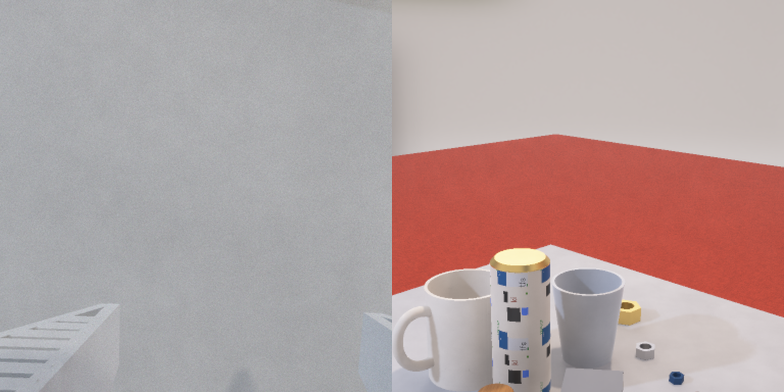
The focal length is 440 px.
Input: What's the range from the camera to the surface at (180, 125)?
Output: 20.0 cm.
Input: How far off is the surface at (291, 207) from the surface at (206, 162)?
Output: 4.5 cm.
Input: Let me know the depth of the surface at (105, 266).
Output: 20.9 cm.
